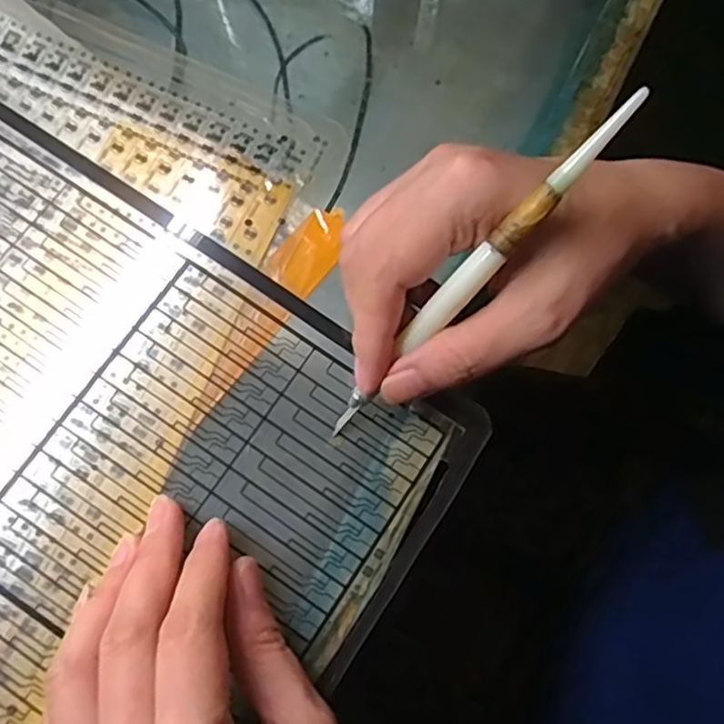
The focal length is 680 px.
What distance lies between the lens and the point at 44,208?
27.5 cm

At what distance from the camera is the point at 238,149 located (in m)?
0.28

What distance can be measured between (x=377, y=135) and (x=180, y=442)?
0.31m

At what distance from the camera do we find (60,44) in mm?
294

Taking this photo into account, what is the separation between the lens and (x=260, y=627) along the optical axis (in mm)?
223

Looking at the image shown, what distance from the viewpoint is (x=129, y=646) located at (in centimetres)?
20.2

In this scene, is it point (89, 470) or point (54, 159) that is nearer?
point (89, 470)

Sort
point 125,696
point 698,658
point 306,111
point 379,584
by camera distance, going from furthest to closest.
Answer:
1. point 306,111
2. point 698,658
3. point 379,584
4. point 125,696

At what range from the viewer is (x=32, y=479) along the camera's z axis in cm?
24.7

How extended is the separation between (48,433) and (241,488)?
74mm

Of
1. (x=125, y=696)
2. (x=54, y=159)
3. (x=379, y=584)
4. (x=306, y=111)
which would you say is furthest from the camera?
(x=306, y=111)

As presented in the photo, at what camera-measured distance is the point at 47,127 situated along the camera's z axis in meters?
0.28

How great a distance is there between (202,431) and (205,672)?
0.09 m

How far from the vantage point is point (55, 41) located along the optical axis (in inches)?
11.61

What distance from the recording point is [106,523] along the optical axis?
24.5 centimetres

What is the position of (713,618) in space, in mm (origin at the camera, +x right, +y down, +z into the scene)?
(193, 141, 373)

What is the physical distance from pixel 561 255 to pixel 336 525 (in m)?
0.12

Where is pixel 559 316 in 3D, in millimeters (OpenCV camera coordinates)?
(65, -15, 224)

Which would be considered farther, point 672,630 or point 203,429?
point 672,630

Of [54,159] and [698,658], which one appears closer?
[54,159]

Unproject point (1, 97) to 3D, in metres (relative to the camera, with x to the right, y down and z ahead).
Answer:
(-0.153, -0.112, 0.287)

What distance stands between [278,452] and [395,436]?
0.04 meters

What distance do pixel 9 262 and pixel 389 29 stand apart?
0.35 meters
